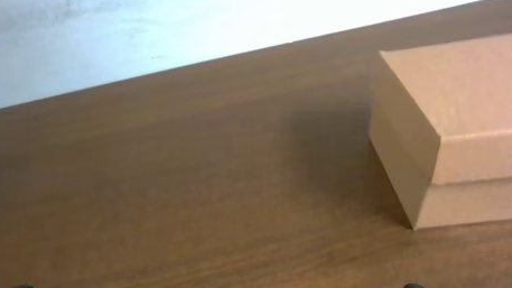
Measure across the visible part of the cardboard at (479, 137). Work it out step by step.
True size ≈ 15.8 cm
Opposite edges: (470, 40), (488, 220)
Size in pixels = √((488 − 470)² + (220 − 40)²) = 181 px
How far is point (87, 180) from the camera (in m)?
0.435
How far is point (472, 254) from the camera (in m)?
0.285
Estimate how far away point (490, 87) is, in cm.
27.1
